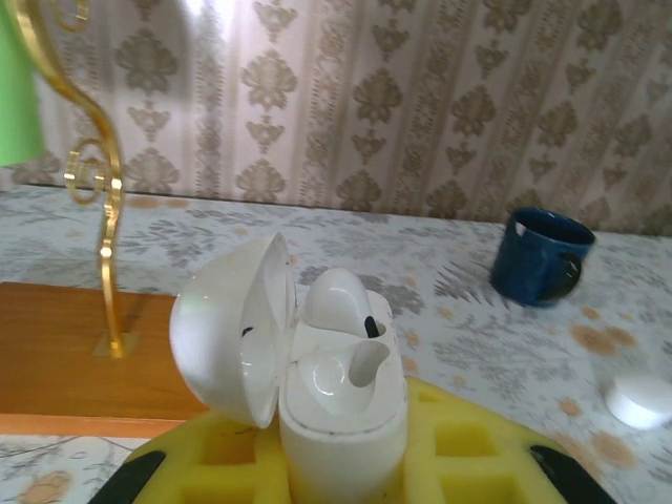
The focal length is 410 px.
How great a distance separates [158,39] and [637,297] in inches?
26.03

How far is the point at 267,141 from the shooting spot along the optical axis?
0.543m

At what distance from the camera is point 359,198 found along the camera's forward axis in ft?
1.995

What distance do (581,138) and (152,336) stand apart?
25.52 inches

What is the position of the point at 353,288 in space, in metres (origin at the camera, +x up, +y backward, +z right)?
(-0.007, -0.081, 0.003)

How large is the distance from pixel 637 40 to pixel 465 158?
0.909 feet

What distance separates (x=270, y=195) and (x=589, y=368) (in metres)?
0.432

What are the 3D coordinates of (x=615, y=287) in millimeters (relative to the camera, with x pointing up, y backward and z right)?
(-45, -528, 360)

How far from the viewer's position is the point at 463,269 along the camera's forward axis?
502 mm

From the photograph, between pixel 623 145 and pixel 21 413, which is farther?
pixel 623 145

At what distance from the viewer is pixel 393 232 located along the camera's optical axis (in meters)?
0.559

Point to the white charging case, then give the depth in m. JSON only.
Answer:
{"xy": [341, 441], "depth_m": 0.055}

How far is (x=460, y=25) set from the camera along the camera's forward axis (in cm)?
51.3

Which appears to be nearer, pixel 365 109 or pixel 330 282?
pixel 330 282

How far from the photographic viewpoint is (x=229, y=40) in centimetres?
47.7

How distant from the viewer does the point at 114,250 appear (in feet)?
0.836

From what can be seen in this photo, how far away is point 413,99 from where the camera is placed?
549 millimetres

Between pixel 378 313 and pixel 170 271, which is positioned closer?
pixel 378 313
